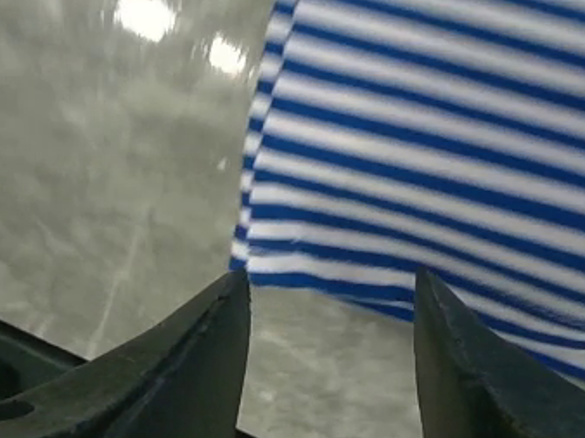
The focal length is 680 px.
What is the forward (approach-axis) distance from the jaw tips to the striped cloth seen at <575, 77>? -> 4.7 centimeters
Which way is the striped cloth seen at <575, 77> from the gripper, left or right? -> right
